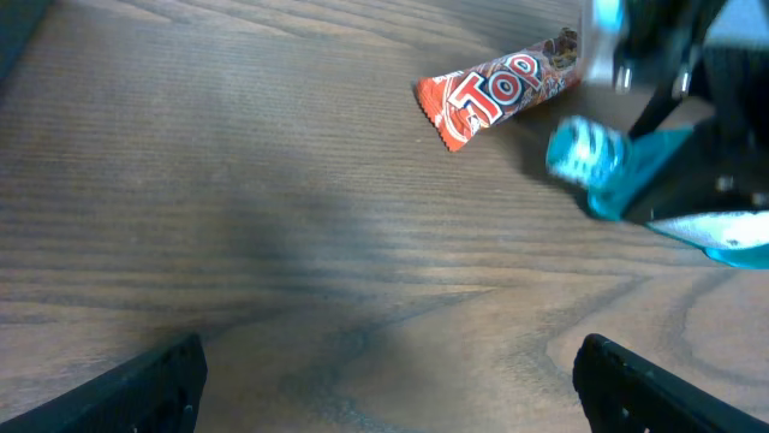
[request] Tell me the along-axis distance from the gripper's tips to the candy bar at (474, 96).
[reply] 0.188 m from the fingertips.
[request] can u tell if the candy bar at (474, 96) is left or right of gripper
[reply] My answer: right.
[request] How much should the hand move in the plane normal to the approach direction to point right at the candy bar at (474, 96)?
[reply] Move 0.056 m right and 0.032 m up.
